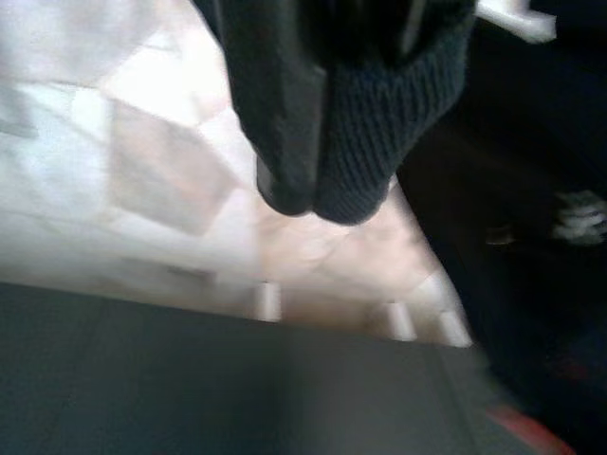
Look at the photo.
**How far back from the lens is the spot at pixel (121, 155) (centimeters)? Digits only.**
96

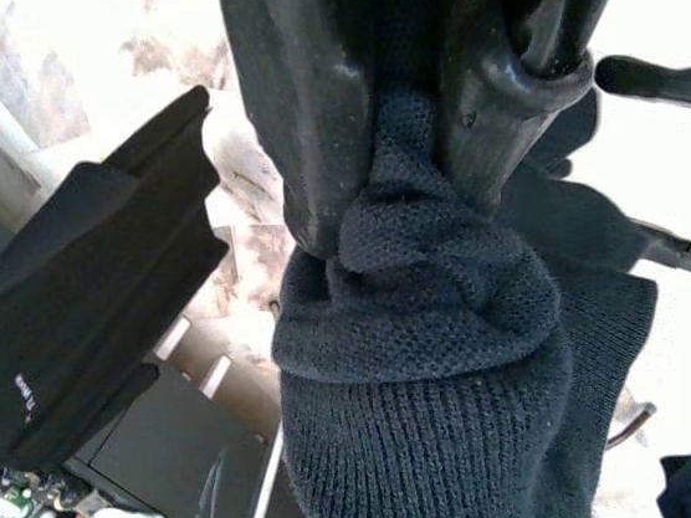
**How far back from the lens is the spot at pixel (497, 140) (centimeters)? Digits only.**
6

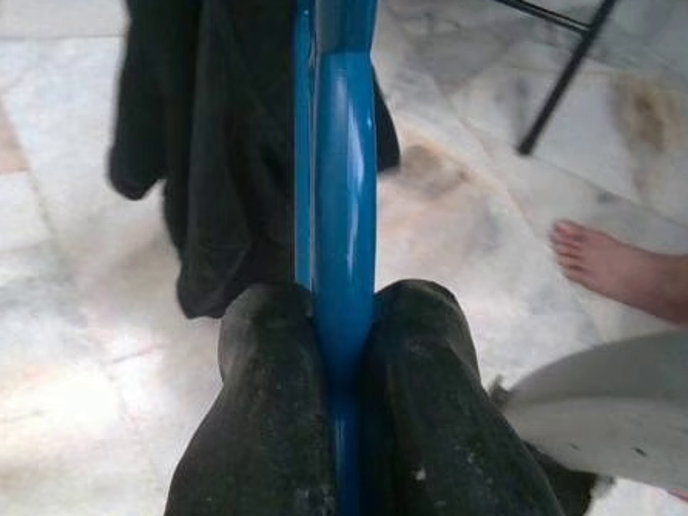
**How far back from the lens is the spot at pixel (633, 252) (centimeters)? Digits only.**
94

